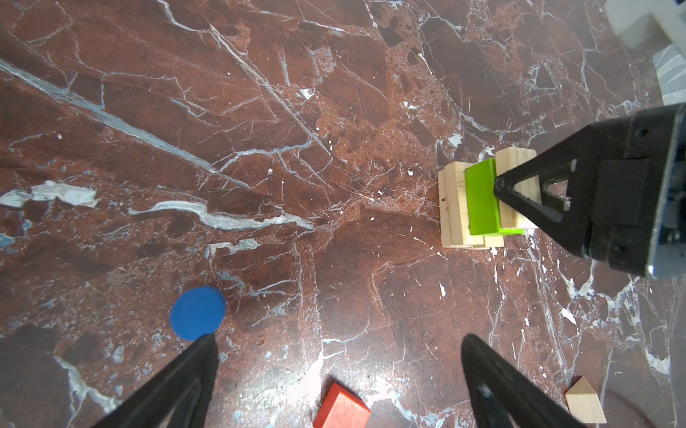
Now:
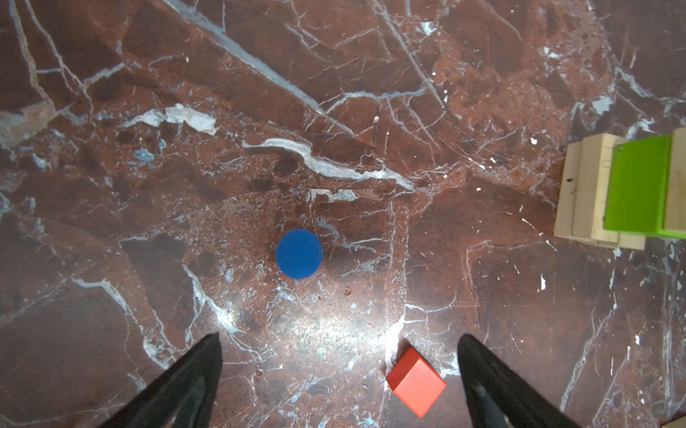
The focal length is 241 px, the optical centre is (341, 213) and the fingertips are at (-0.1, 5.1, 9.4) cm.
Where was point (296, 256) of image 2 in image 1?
[194, 316]
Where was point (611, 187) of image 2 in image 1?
[468, 201]
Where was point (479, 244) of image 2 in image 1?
[382, 266]
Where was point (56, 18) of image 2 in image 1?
out of view
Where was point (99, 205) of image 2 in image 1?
out of view
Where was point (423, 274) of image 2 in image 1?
[335, 305]
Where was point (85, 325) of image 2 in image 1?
out of view
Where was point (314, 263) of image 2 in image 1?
[216, 319]
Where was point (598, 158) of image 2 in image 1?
[455, 180]
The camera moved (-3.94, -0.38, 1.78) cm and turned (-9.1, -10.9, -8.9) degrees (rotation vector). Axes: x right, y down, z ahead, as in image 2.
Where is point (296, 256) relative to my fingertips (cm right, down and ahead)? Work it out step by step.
In image 1: (194, 316)
Lens distortion: small
Without the rotation = (194, 316) rotated by (9.1, 10.9, 8.9) degrees = (246, 249)
Shift in x = 246 - 296 = -50 px
Pixels from centre = 246 - 341 = -95 px
Depth = (focal length * move right - pixels from centre * move ahead) / shift = (241 * (-3.94) - (-95) * 1.78) / (-50) = (-949.54 - (-169.1)) / (-50) = -780.44 / (-50) = 15.6 cm
Right of the camera: about -2.9 cm
Down from the camera: about 2.6 cm
From the fingertips = (right, down, depth) - fingertips = (-2.9, 2.6, 15.6) - (-0.1, 5.1, 9.4) = (-2.8, -2.5, 6.2) cm
If I closed now, would that point be between the fingertips? no
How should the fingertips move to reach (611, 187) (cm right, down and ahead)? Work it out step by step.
In image 1: (468, 201)
Lens distortion: small
Without the rotation = (468, 201) rotated by (9.1, 10.9, 8.9) degrees = (540, 185)
Shift in x = 540 - 611 = -71 px
Pixels from centre = 540 - 341 = 199 px
Depth = (focal length * move right - pixels from centre * move ahead) / shift = (241 * (-3.94) - 199 * 1.78) / (-71) = (-949.54 - 354.22) / (-71) = -1303.76 / (-71) = 18.4 cm
Right of the camera = (x - centre x) * depth / focal length = (611 - 341) * 18.4 / 241 = 20.6 cm
Down from the camera = (y - centre y) * depth / focal length = (187 - 213) * 18.4 / 241 = -2.0 cm
From the fingertips = (right, down, depth) - fingertips = (20.6, -2.0, 18.4) - (-0.1, 5.1, 9.4) = (20.7, -7.1, 9.0) cm
If I closed now, would that point be between the fingertips? no
